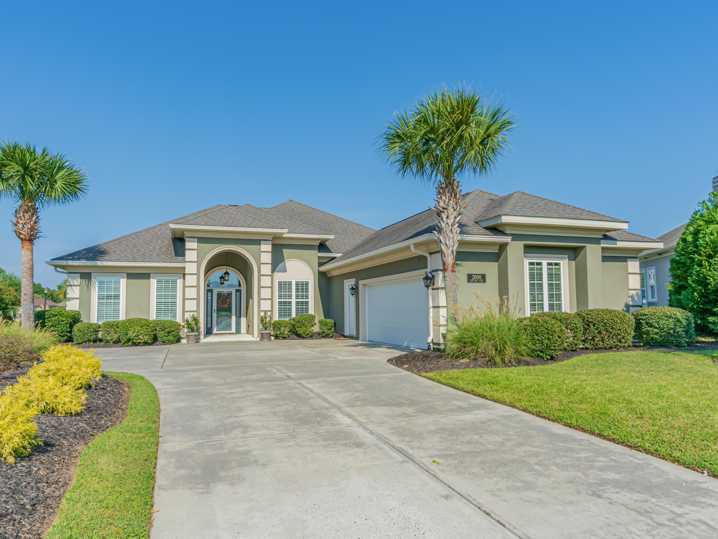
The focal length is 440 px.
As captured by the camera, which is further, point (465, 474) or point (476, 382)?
point (476, 382)

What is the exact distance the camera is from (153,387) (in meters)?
7.99

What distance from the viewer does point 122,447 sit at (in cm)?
449

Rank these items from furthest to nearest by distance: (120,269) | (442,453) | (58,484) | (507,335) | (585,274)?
(120,269), (585,274), (507,335), (442,453), (58,484)

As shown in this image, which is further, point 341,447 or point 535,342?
point 535,342

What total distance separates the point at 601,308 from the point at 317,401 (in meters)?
9.03

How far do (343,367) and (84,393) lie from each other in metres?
5.31

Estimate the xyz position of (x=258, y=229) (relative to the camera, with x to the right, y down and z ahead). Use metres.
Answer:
(-4.04, -1.61, 17.60)

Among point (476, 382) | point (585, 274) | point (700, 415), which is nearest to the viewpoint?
point (700, 415)

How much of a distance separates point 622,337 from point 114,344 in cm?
1693

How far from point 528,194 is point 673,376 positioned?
8169 mm

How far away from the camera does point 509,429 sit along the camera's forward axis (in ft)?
17.5

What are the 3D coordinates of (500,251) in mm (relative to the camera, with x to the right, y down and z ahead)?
(4125, -532, 12959)

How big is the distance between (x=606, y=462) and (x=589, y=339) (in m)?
8.14

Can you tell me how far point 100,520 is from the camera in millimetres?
2964

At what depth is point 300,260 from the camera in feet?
63.9

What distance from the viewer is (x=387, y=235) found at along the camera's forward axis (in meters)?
17.1

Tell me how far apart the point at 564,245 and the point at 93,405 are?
12.6m

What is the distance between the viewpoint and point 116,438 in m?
4.76

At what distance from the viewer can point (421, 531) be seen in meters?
2.99

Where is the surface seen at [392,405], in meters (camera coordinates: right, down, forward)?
(0.49, 2.03, 6.59)

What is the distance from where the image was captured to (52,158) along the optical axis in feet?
51.0

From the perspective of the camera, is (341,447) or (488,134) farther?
(488,134)
